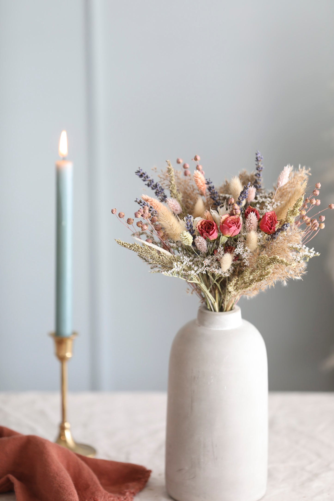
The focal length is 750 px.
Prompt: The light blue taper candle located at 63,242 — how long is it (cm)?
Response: 26.3 cm

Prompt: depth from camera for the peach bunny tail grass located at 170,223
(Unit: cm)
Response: 81.0 cm

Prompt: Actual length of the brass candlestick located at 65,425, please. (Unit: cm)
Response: 15.2 cm

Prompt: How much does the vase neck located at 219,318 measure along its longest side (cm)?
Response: 5.1 cm

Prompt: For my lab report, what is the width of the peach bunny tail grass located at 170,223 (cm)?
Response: 2.0 cm

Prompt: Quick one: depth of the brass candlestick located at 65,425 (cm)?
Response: 99.2 cm

